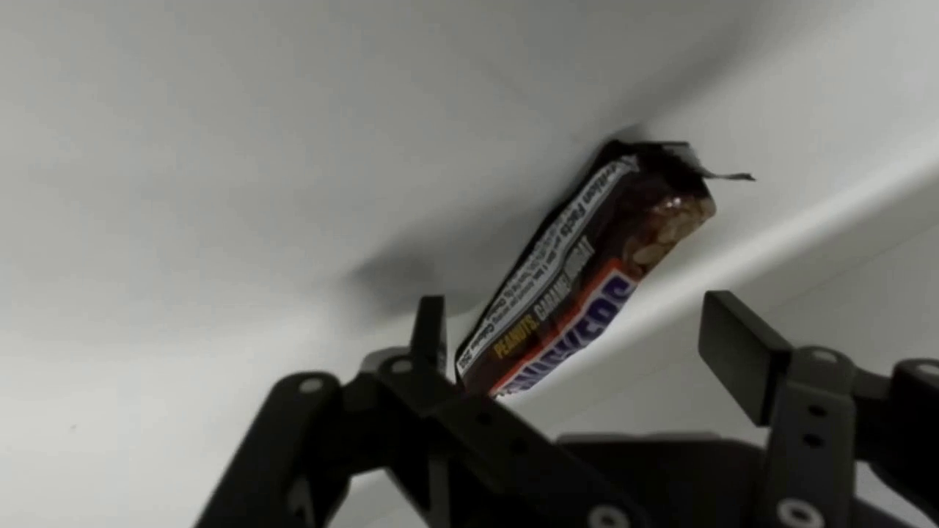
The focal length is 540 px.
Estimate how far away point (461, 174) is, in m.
0.129
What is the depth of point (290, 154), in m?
0.107
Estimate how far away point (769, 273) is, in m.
0.269
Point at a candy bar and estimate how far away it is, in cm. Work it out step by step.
Location: (565, 293)
Edge pixels: (543, 220), (627, 300)
Apparent size = √((627 − 543)² + (300 − 220)²) = 116 px
Physical size ≈ 3.3 cm
Depth = focal length × physical size ÷ apparent size = 540 × 3.3 ÷ 116 = 15.4 cm
